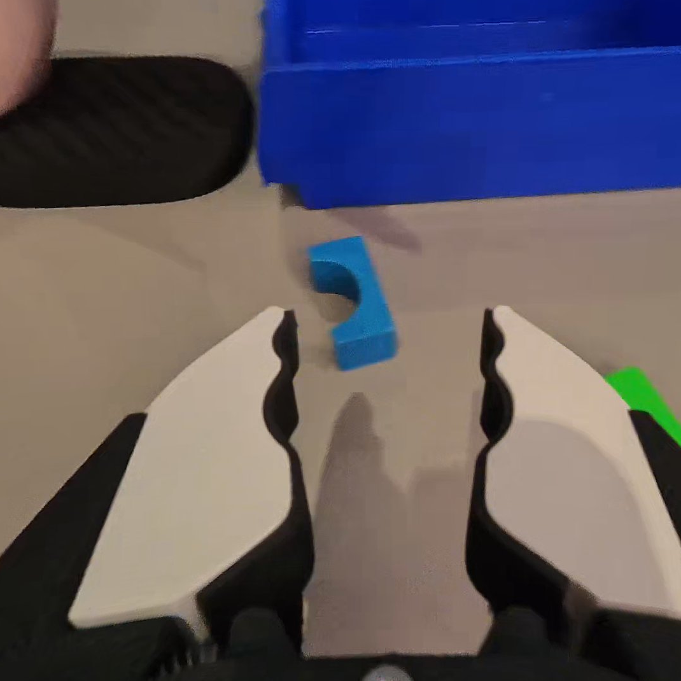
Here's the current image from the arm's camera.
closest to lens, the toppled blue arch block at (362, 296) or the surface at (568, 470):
the surface at (568, 470)
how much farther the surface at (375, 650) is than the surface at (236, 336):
8.8 centimetres
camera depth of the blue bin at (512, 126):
25.9 centimetres
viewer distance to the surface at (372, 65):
22.7 centimetres
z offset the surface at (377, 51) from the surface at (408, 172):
10.2 centimetres
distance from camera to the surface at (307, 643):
20.8 centimetres
